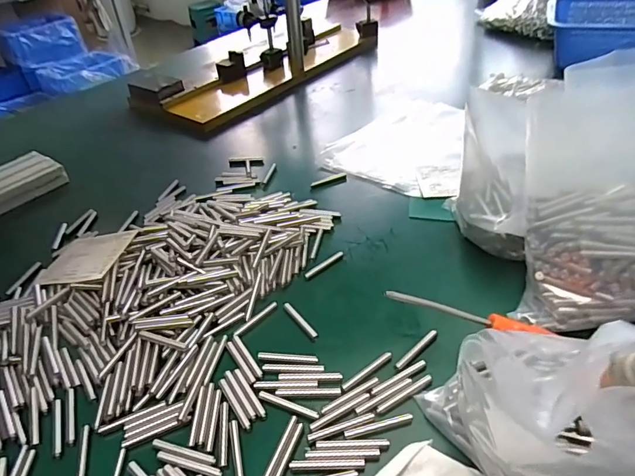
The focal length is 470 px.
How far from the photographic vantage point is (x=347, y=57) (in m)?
1.23

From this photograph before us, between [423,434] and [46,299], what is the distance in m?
0.44

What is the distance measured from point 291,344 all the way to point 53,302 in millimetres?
288

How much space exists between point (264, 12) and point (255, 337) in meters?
0.86

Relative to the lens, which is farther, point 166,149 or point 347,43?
point 347,43

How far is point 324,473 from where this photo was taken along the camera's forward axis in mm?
365

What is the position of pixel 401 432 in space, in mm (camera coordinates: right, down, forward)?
(69, 160, 386)

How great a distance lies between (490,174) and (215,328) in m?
0.36

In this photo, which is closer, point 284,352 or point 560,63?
point 284,352

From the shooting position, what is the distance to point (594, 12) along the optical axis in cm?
113.3

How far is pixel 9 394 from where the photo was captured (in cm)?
44.6

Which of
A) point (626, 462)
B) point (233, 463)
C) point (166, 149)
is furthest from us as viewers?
point (166, 149)

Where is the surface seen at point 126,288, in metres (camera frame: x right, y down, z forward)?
(-0.221, 0.059, 0.543)

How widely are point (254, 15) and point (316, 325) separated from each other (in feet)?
2.83

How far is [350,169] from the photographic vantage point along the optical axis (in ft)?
2.44

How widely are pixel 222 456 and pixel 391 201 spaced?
40.4cm

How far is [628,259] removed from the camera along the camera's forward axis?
0.41 metres

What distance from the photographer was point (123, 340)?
1.602ft

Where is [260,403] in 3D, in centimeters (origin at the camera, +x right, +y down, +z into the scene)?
(-5.1, 14.7, 41.8)

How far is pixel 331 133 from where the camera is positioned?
1.01m

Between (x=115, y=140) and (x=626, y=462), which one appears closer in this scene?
(x=626, y=462)

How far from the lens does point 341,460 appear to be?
37.0 centimetres

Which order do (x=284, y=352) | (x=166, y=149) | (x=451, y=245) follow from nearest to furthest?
(x=284, y=352)
(x=451, y=245)
(x=166, y=149)
